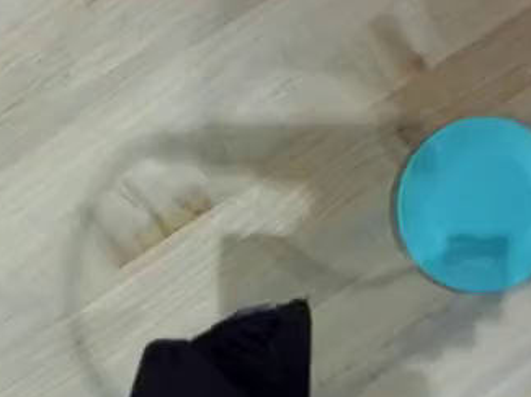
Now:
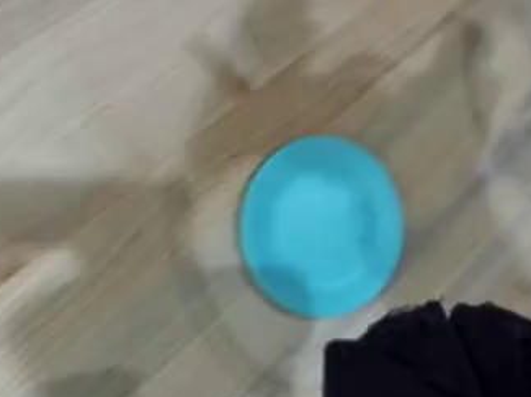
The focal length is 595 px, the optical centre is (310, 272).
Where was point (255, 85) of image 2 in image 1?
[431, 63]
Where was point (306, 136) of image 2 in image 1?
[476, 115]
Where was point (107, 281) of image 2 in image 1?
[274, 228]
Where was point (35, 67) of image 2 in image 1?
[242, 41]
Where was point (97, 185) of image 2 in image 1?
[278, 145]
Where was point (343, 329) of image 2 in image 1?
[485, 306]
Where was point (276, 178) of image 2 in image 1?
[439, 153]
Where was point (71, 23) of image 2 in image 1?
[275, 3]
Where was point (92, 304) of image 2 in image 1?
[260, 246]
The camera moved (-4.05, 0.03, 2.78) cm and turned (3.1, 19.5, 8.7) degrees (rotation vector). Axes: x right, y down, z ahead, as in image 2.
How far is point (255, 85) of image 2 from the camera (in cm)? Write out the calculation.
Same point in image 1: (431, 63)
Lens distortion: small
With the camera's turn undone = (431, 63) rotated by (-3.1, -19.5, -8.7) degrees = (197, 99)
Disparity in x = 197 − 255 = -58 px
Pixels from centre = 197 − 310 = -113 px
Depth = (focal length × move right − pixels from centre × move ahead) ÷ disparity = (595 × (-4.05) − (-113) × 2.78) ÷ (-58) = (-2409.75 − (-314.14)) ÷ (-58) = -2095.61 ÷ (-58) = 36.1 cm
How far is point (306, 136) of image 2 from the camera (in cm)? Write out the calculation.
Same point in image 1: (476, 115)
Lens distortion: small
With the camera's turn undone = (476, 115) rotated by (-3.1, -19.5, -8.7) degrees = (247, 146)
Disparity in x = 247 − 306 = -59 px
Pixels from centre = 247 − 310 = -63 px
Depth = (focal length × move right − pixels from centre × move ahead) ÷ disparity = (595 × (-4.05) − (-63) × 2.78) ÷ (-59) = (-2409.75 − (-175.14)) ÷ (-59) = -2234.61 ÷ (-59) = 37.9 cm
